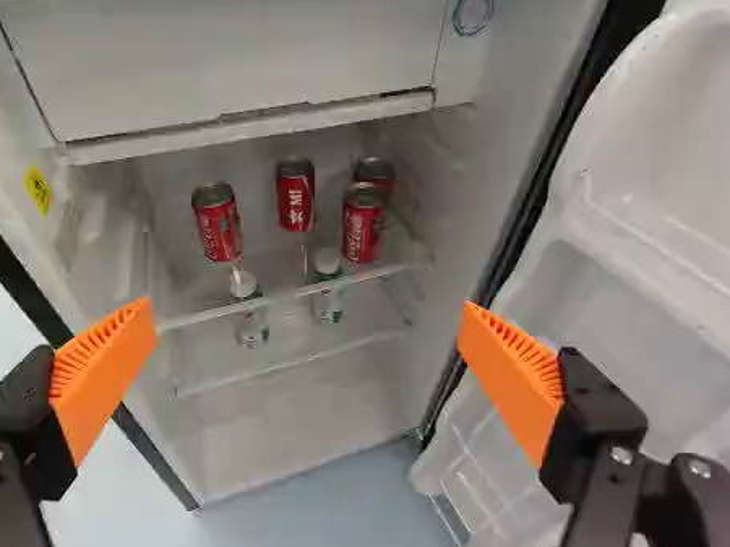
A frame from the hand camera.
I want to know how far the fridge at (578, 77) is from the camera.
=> 11.9 in
